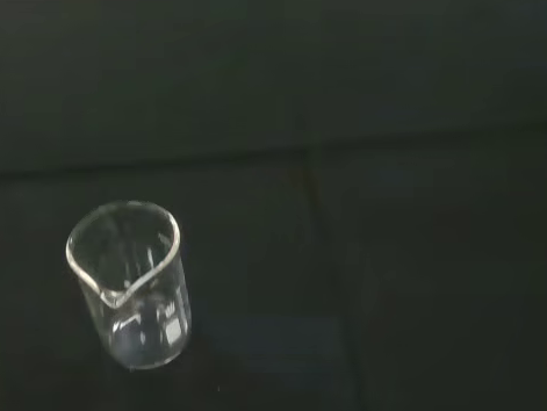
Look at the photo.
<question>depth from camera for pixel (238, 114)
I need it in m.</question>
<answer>around 0.646 m</answer>
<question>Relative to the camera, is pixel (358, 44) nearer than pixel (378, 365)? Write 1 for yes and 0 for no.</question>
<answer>0</answer>
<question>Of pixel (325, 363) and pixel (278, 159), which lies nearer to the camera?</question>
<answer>pixel (325, 363)</answer>
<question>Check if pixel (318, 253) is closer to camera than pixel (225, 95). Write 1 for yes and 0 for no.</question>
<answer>1</answer>
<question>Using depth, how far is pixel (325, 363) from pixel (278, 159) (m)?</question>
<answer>around 0.199 m</answer>
